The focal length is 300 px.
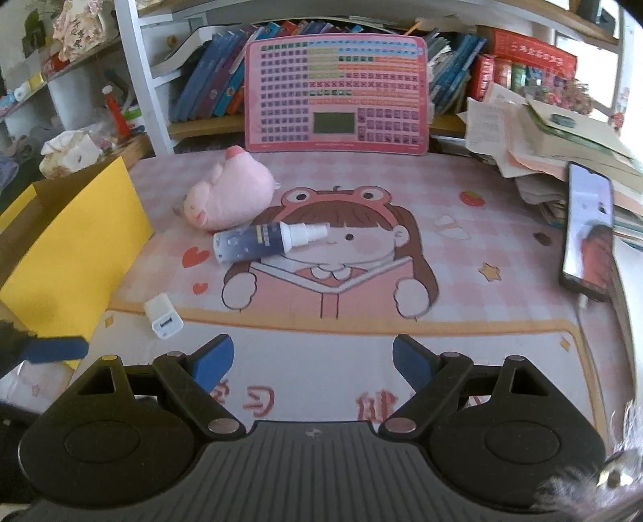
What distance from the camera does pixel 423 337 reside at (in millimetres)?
233

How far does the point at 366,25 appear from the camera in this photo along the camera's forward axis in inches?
15.82

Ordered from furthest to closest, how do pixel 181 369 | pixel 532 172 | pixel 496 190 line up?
pixel 496 190, pixel 532 172, pixel 181 369

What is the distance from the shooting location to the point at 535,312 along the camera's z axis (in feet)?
0.761

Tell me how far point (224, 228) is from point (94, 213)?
156mm

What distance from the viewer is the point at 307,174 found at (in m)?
0.433

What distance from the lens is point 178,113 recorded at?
57.9 centimetres

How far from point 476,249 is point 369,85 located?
324 mm

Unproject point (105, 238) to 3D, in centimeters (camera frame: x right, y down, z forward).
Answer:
(-22.8, -3.2, 27.7)

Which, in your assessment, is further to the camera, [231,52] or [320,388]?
[231,52]

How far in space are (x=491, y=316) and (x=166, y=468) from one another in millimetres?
276

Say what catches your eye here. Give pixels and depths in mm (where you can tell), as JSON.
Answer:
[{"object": "phone", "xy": [589, 235]}, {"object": "yellow cardboard box", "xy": [76, 249], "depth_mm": 233}, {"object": "pink plush pig", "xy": [229, 189], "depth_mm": 310}, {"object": "dark blue spray bottle", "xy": [265, 240], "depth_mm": 293}, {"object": "pink learning tablet", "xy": [336, 94], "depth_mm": 444}]

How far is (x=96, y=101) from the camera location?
2.254ft

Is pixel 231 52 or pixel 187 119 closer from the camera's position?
pixel 231 52

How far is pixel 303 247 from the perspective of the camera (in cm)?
32.2

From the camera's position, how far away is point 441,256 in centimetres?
29.6

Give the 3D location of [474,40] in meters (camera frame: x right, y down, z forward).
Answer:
(0.303, -0.421, 0.374)

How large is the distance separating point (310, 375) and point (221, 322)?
0.315 feet
